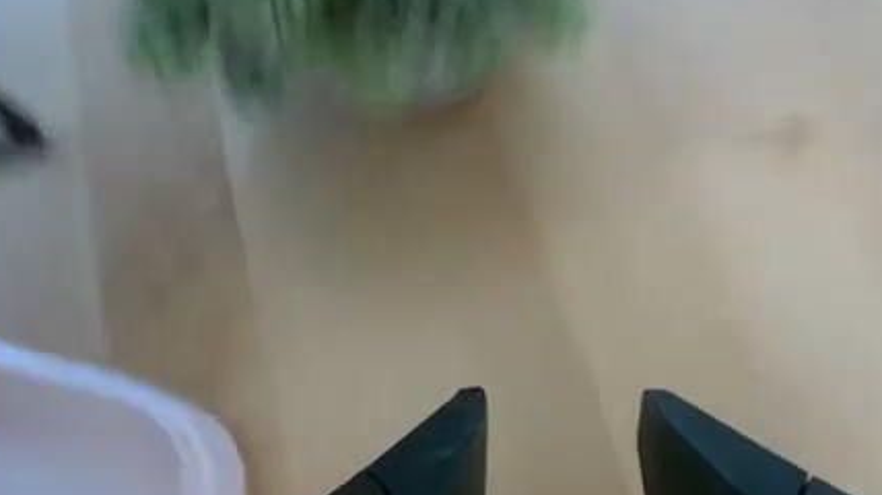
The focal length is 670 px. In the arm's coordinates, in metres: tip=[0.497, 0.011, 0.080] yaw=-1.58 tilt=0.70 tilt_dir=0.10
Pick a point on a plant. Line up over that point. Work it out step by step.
Plant: pixel (392, 7)
Going straight down, the gripper lands at: (571, 468)
Offset right in the picture ≈ -0.037 m
Offset up in the picture ≈ 0.096 m
Picture right, in the arm's axes = (cos(yaw), sin(yaw)) = (cos(-1.58), sin(-1.58)) = (-0.009, -1.000)
Picture up, in the arm's axes = (-sin(yaw), cos(yaw)) = (1.000, -0.009)
Move = offset right × picture right + offset up × picture up = -0.037 × (-0.009, -1.000) + 0.096 × (1.000, -0.009) = (0.096, 0.036) m
New position = tip + move = (0.497, 0.011) + (0.096, 0.036) = (0.593, 0.047) m
Distance to move = √(0.096² + 0.036²) = 0.103 m
Lined up to begin with (within 0.02 m)? 0.103 ≥ 0.02, so no
